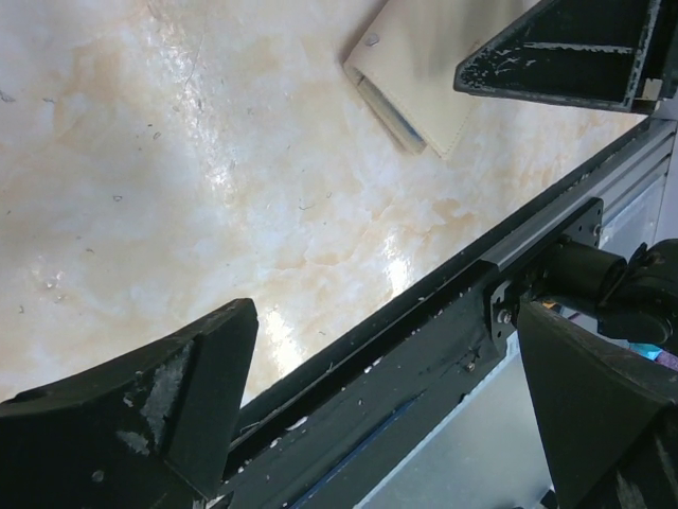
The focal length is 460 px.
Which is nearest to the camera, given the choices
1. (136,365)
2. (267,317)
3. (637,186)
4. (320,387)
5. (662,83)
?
(136,365)

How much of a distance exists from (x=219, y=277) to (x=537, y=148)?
0.279 metres

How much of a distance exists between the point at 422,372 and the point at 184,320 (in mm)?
205

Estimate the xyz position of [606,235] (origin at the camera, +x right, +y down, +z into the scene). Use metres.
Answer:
(0.314, -0.022, 0.508)

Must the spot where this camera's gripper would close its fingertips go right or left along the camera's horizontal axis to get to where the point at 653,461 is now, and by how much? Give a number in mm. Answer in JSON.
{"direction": "right", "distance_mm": 36}

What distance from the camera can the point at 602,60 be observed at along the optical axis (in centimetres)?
19.1

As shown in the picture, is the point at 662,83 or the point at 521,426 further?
the point at 521,426

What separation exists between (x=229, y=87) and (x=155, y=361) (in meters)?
0.137

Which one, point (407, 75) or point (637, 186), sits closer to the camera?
point (407, 75)

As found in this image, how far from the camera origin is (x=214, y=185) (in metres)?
0.209

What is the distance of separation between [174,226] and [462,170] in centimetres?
19.6

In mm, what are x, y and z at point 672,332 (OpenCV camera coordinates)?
(250, 59, 318)

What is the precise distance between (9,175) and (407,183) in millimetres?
196

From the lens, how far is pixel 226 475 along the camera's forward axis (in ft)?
0.891

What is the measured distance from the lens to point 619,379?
0.080m

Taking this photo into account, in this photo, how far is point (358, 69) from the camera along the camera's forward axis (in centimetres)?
23.4

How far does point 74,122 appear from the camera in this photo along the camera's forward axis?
17.0 centimetres

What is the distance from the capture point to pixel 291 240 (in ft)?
0.801

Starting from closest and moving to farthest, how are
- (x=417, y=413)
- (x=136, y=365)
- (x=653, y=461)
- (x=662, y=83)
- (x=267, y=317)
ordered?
(x=653, y=461) < (x=136, y=365) < (x=662, y=83) < (x=267, y=317) < (x=417, y=413)

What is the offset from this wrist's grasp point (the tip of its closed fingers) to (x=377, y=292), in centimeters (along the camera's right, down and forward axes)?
(1.1, 0.5, 15.1)

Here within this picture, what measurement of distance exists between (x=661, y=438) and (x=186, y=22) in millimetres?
196

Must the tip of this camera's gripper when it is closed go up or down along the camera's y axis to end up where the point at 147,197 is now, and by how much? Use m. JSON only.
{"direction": "up", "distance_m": 0.042}

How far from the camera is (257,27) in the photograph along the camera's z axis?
7.75 inches

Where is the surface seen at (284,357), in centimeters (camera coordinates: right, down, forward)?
(-3.1, 6.0, 26.8)

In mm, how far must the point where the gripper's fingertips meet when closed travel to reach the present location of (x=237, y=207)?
102

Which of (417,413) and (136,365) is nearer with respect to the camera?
(136,365)

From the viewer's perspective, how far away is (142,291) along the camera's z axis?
0.672ft
